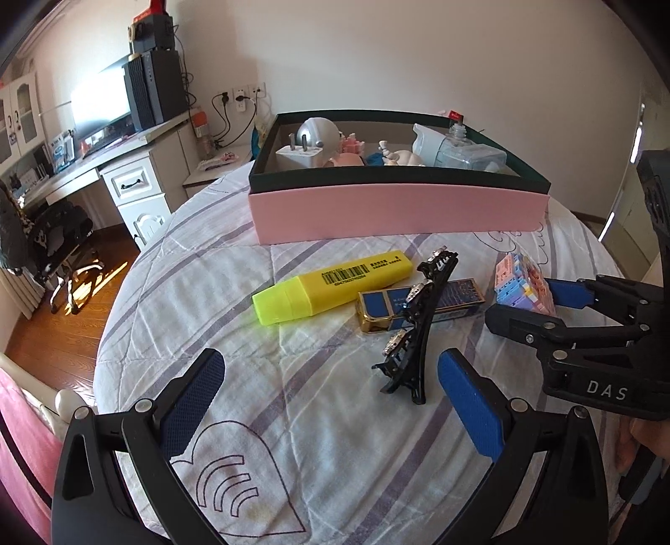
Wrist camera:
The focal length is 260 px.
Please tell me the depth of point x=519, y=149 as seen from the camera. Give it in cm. About 125 cm.
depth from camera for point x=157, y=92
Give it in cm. About 69 cm.
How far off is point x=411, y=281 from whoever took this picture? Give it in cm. About 17 cm.
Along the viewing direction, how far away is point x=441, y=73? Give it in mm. About 972 mm.
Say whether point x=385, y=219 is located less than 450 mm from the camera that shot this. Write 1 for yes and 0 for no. 1
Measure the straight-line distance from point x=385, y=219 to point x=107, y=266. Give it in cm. About 188 cm.
